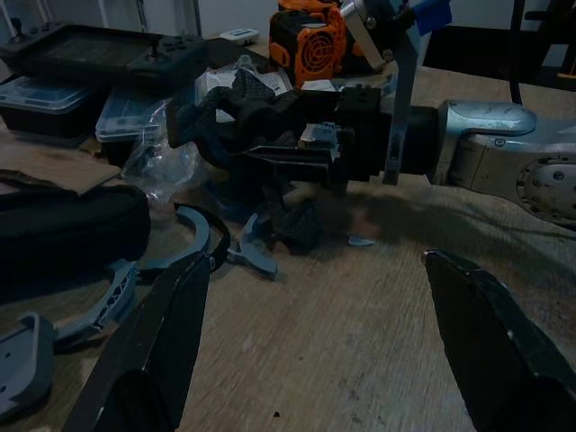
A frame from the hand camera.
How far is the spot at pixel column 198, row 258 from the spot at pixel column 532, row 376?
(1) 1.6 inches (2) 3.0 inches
2
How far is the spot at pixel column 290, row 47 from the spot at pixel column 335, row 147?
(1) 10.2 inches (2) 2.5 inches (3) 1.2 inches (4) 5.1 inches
1
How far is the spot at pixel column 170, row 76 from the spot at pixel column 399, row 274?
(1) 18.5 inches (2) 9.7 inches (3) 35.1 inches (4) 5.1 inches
2
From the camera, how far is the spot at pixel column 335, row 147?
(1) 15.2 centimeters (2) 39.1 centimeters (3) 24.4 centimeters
3
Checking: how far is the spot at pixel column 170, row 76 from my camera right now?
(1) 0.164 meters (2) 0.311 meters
2
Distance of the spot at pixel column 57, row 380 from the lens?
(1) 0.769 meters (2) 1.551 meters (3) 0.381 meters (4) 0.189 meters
4
